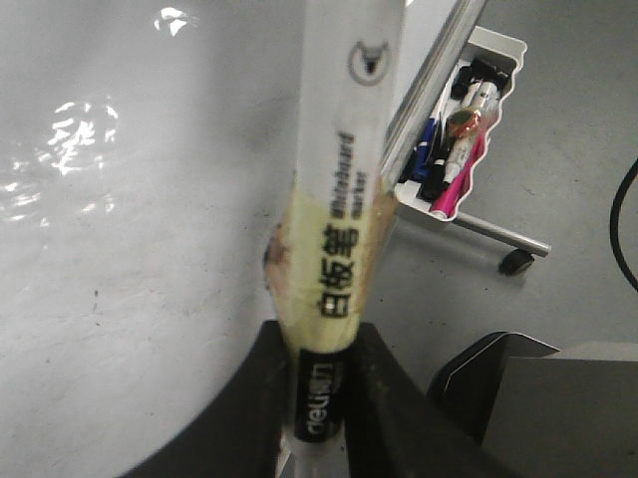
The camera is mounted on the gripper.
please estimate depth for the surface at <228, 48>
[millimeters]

184 mm.

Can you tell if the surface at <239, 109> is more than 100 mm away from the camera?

Yes.

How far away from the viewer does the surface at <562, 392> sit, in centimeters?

67.3 cm.

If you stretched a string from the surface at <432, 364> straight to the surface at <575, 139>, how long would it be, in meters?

0.743 m.

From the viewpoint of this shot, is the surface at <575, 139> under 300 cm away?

Yes.

